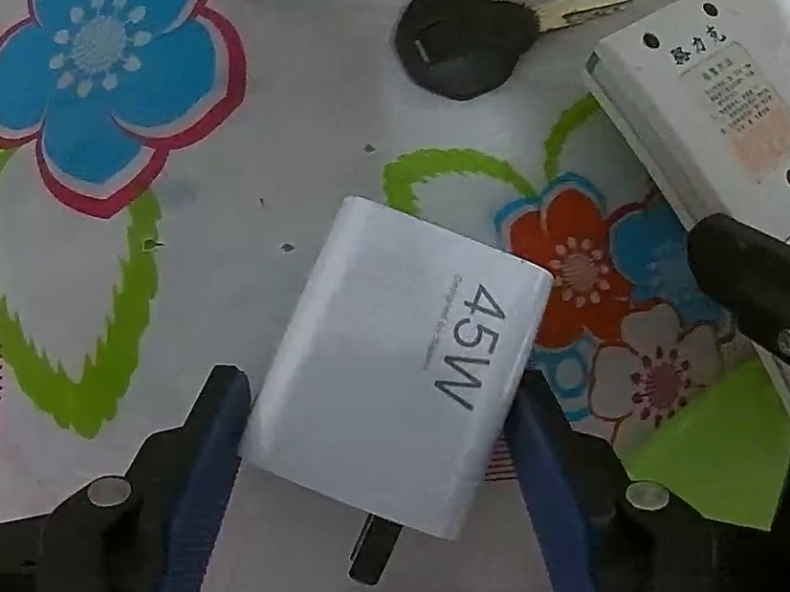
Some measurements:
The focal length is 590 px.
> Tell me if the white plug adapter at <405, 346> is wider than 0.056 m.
No
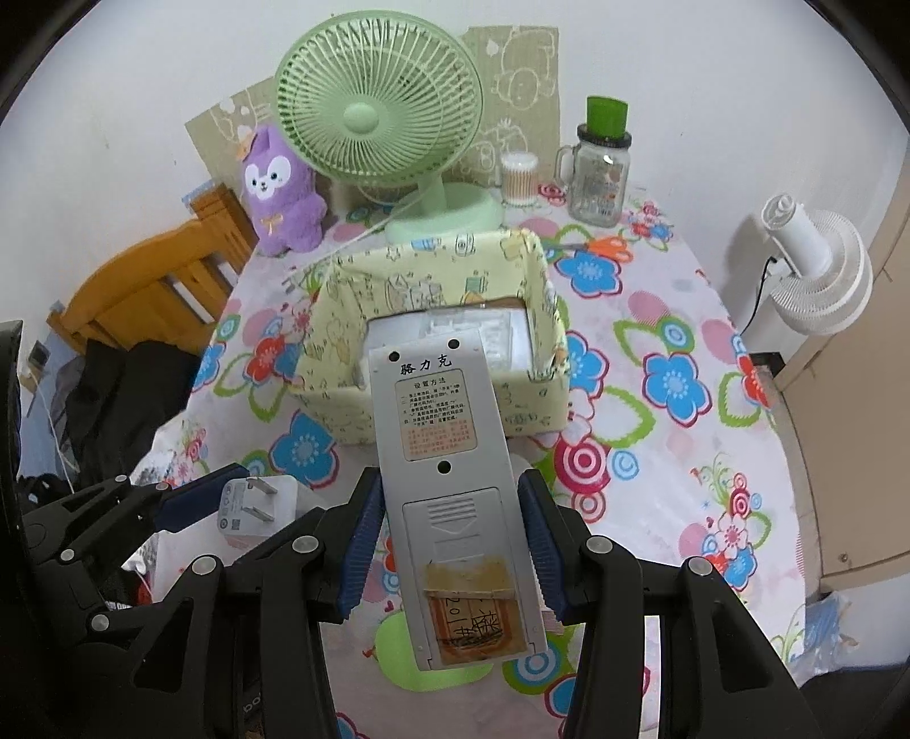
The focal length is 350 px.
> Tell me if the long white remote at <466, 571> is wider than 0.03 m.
Yes
